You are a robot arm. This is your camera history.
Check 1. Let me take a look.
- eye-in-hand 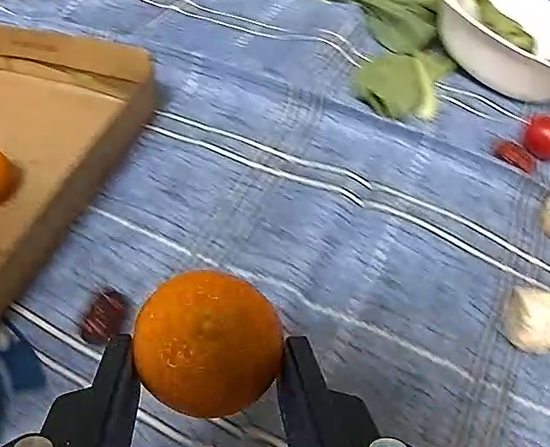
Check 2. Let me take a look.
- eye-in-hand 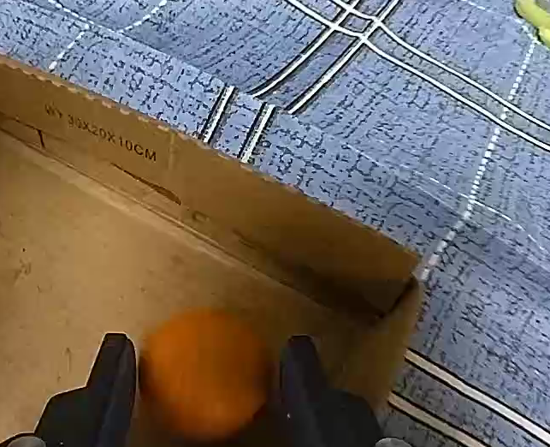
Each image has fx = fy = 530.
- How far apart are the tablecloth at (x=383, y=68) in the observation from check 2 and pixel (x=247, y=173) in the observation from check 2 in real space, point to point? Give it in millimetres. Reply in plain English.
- Taking depth into account, the tablecloth at (x=383, y=68) in the observation from check 2 and pixel (x=247, y=173) in the observation from check 2 are 118 millimeters apart.
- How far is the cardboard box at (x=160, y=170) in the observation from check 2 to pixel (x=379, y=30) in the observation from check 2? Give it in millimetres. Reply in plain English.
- The distance from the cardboard box at (x=160, y=170) in the observation from check 2 to pixel (x=379, y=30) in the observation from check 2 is 142 millimeters.
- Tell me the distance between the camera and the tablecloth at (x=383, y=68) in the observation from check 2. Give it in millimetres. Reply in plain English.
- The distance from the camera to the tablecloth at (x=383, y=68) in the observation from check 2 is 221 millimeters.
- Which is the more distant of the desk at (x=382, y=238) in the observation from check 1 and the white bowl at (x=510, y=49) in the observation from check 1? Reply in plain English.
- Between the desk at (x=382, y=238) in the observation from check 1 and the white bowl at (x=510, y=49) in the observation from check 1, the greater distance from the camera belongs to the white bowl.
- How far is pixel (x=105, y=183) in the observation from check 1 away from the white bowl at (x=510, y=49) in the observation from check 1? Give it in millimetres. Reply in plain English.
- Pixel (x=105, y=183) in the observation from check 1 and the white bowl at (x=510, y=49) in the observation from check 1 sit about 276 millimeters from each other.
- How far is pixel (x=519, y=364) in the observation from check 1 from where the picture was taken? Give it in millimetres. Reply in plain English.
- Along the camera's viewing axis, pixel (x=519, y=364) in the observation from check 1 is 234 millimeters out.
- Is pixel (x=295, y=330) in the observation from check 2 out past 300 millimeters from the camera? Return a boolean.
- False
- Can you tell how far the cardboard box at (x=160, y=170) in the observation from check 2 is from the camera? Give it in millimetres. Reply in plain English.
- Measured from the camera, the cardboard box at (x=160, y=170) in the observation from check 2 is 147 millimeters away.
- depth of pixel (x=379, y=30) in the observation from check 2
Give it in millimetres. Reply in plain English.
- Pixel (x=379, y=30) in the observation from check 2 is at a depth of 234 millimeters.
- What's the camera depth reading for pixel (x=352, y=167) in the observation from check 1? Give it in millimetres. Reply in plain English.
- Along the camera's viewing axis, pixel (x=352, y=167) in the observation from check 1 is 304 millimeters out.
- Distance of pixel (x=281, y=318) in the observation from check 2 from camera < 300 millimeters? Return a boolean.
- True
